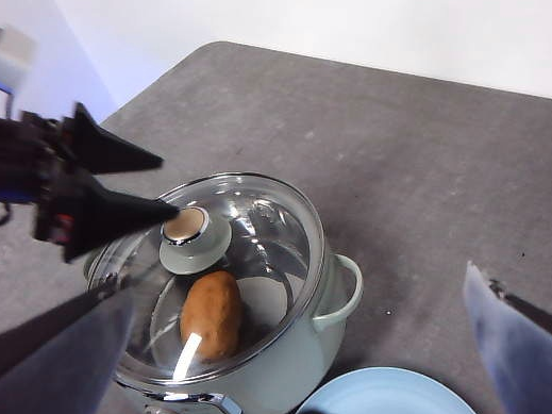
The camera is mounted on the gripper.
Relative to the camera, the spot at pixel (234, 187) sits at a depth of 21.4 inches.
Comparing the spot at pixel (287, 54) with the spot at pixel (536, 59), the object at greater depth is the spot at pixel (287, 54).
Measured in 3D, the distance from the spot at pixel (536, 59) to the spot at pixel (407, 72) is 8.5 inches.
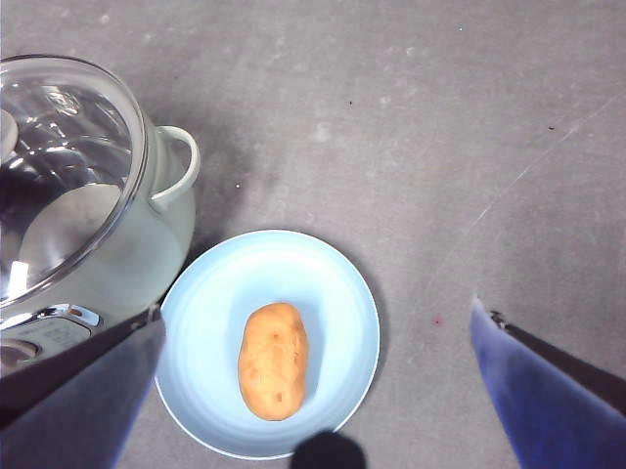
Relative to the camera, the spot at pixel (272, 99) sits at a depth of 21.0 inches.
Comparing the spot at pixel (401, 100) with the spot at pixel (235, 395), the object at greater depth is the spot at pixel (401, 100).
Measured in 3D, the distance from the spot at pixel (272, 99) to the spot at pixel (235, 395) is 13.3 inches.
